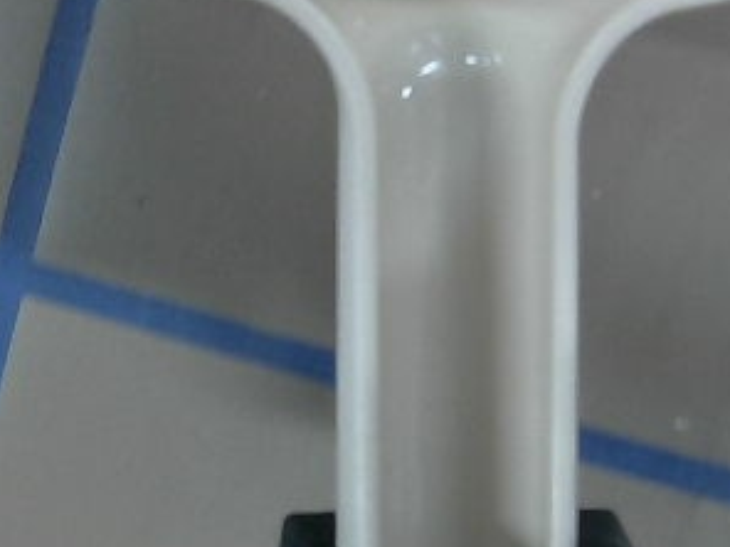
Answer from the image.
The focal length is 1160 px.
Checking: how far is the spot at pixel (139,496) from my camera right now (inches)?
12.0
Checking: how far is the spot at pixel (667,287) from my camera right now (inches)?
11.6
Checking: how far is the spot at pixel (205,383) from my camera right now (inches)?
11.9
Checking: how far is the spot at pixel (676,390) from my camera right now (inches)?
11.6
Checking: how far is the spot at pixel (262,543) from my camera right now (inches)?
12.0
